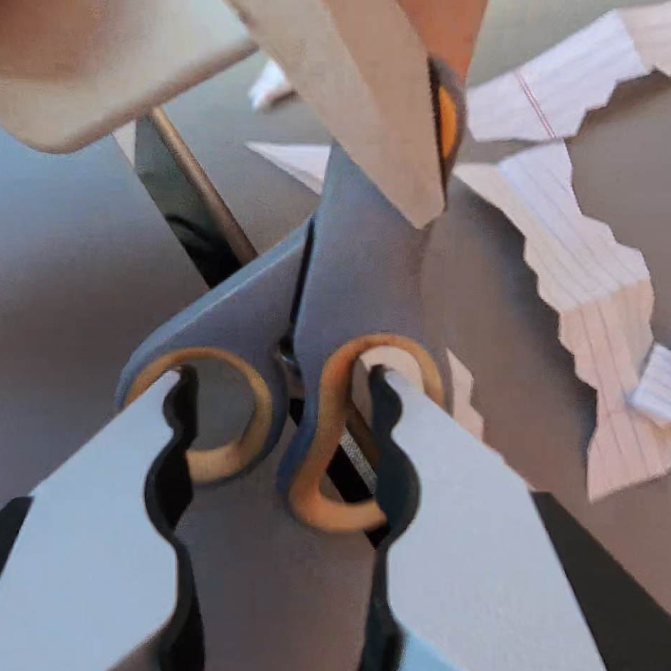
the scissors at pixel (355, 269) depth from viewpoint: 12.0 cm
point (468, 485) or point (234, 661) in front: point (468, 485)
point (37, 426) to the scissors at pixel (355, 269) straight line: 12.4 cm
